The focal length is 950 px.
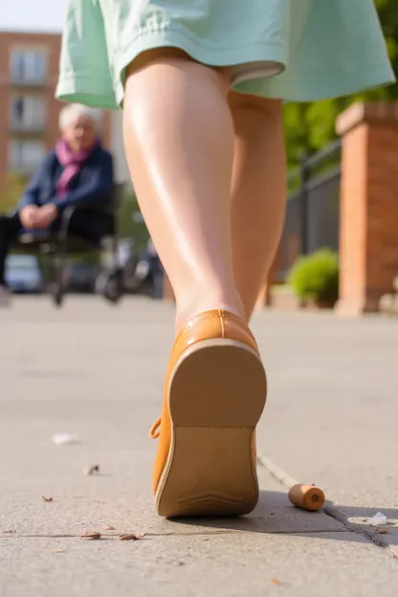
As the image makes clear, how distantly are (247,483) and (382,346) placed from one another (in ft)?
11.8

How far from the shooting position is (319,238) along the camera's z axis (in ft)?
41.0

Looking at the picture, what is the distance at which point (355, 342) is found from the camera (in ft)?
16.6

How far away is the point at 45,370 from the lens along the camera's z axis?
11.5 feet

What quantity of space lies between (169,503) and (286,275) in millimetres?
13352

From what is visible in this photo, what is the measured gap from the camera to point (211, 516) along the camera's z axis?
1.31 m

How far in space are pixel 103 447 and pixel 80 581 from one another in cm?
96

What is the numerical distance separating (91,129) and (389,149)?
10.3 ft

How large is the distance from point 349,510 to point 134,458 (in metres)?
0.58

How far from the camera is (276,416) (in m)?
2.40

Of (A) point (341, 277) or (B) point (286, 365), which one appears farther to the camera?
(A) point (341, 277)

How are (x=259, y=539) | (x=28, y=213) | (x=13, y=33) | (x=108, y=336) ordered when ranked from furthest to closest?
(x=13, y=33) > (x=28, y=213) > (x=108, y=336) > (x=259, y=539)

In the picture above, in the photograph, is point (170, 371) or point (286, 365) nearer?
point (170, 371)

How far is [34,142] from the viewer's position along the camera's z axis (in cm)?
5525

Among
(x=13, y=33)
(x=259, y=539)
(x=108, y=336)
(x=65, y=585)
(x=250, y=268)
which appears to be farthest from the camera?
(x=13, y=33)

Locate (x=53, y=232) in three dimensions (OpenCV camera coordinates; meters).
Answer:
(-1.16, -0.52, 7.53)

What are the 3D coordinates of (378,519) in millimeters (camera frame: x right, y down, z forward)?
(243, 300, 1287)

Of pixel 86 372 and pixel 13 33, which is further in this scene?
pixel 13 33

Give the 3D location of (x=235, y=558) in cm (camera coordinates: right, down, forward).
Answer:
(4, 30, 109)

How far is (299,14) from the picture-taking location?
1606mm

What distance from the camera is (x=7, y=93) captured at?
56.0m

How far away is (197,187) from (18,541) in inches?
21.2

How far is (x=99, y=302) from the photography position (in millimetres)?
13820
